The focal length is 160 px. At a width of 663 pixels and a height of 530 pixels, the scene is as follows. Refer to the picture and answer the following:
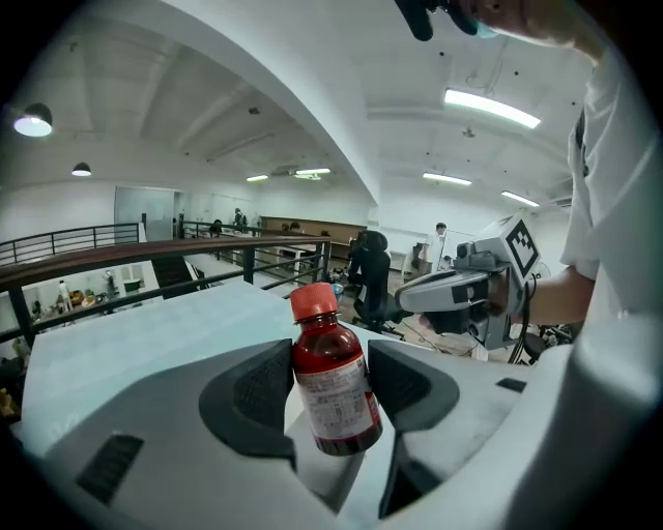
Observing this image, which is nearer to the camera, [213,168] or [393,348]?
[393,348]

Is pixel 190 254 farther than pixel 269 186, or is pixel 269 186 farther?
pixel 269 186

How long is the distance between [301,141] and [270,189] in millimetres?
3097

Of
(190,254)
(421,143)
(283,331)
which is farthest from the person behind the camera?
(421,143)

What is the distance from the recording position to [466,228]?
411.9 cm

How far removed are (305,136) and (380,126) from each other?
6.064 feet

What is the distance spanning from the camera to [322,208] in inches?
219.94

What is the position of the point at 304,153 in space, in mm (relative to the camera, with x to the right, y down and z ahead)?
(-837, -3417, 4178)

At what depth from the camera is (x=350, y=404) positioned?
7.3 centimetres

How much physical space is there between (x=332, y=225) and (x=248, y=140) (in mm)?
3883

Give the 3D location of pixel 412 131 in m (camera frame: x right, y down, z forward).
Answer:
(1.759, -2.883, 2.553)

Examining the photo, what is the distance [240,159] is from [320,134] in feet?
16.880

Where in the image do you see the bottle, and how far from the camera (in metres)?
(332,384), 0.074 metres

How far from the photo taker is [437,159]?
3.270 m

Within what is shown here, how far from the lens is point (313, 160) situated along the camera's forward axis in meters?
4.634

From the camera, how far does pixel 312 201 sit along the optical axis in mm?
5631

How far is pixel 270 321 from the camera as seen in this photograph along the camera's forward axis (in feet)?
1.835

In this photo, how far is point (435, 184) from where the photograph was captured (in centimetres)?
424.9
